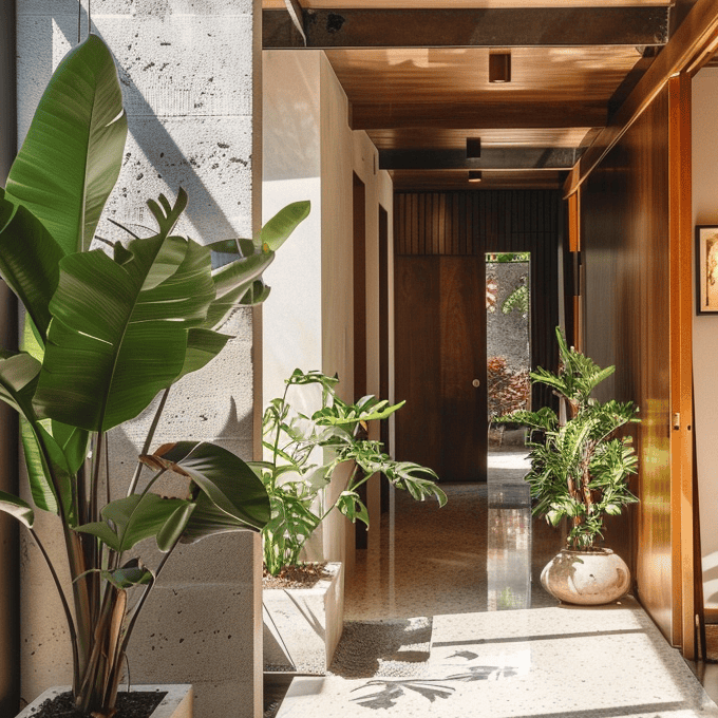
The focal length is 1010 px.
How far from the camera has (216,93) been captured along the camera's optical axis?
327cm

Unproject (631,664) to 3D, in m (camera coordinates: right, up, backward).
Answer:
(1.12, -1.25, -4.06)

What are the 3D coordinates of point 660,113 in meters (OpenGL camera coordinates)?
(1.37, 1.12, -4.51)

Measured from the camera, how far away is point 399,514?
8.50 metres

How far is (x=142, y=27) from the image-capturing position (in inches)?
130

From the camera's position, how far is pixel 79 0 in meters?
3.32

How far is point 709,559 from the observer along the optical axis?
4665 millimetres

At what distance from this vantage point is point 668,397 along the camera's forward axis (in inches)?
170

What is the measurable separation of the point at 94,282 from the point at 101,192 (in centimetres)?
50

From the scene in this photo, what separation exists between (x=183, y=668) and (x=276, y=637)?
0.94 m

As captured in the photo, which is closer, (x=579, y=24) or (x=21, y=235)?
(x=21, y=235)

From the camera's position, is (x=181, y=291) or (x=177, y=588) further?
(x=177, y=588)

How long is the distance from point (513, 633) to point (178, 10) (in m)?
3.02

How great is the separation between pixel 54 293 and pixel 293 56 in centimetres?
279

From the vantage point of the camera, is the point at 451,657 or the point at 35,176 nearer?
the point at 35,176

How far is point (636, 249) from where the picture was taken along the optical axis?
5143mm

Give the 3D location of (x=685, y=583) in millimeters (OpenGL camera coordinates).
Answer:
(1383, -950, -4182)

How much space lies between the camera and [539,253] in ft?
33.8

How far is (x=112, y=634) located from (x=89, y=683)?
145mm

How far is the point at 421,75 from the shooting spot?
5.73 metres

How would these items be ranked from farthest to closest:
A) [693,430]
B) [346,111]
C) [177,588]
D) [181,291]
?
[346,111] → [693,430] → [177,588] → [181,291]

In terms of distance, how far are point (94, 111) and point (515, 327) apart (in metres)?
8.05

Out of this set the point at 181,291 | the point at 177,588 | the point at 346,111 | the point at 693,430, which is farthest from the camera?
the point at 346,111
